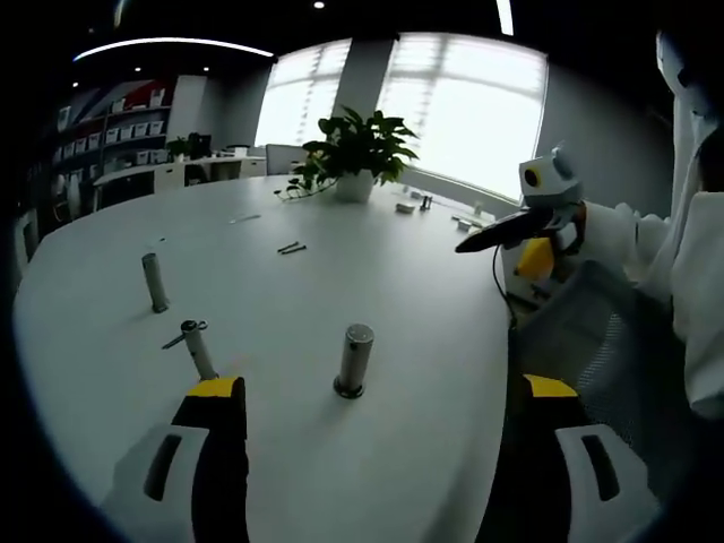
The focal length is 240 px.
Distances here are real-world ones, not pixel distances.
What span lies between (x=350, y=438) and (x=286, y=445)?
1.83 inches

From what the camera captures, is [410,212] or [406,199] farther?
[406,199]

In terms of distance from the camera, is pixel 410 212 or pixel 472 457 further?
pixel 410 212

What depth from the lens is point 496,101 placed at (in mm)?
1667

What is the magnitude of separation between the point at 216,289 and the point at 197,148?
3602 mm

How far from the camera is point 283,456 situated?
0.12 metres

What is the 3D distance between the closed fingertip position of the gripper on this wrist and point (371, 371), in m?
0.10

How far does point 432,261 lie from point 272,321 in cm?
34.5

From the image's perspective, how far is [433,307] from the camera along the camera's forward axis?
1.083 ft

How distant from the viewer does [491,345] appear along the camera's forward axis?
27.4cm

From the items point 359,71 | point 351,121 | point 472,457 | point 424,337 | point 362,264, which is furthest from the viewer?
point 359,71

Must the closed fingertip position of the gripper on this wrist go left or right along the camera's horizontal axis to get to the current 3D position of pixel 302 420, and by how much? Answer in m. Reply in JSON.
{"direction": "left", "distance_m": 0.059}

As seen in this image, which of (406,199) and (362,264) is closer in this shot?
(362,264)

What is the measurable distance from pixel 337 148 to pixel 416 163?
5.929ft

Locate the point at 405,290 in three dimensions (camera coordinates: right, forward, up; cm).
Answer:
(4.2, 35.5, -2.2)

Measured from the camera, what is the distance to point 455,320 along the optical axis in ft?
1.02

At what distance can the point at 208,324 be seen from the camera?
0.657 feet

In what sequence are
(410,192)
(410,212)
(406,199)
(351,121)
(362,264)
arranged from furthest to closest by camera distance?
(410,192) > (406,199) > (410,212) > (351,121) > (362,264)

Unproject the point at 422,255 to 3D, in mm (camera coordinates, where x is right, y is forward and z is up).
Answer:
(97, 505, 44)

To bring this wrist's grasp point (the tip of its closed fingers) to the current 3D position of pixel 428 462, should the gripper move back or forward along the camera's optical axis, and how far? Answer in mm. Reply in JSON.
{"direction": "forward", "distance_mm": 19}

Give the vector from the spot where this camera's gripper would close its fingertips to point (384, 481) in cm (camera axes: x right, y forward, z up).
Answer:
(0.1, 0.1, -8.0)

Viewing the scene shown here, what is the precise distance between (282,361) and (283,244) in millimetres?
264

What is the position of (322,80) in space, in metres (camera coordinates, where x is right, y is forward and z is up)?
(-0.755, 2.435, 2.700)

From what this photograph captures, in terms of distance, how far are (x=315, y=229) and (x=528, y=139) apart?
2304 millimetres

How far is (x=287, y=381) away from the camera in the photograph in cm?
17.6

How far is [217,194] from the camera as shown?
0.66 metres

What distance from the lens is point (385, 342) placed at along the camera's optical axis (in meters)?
0.25
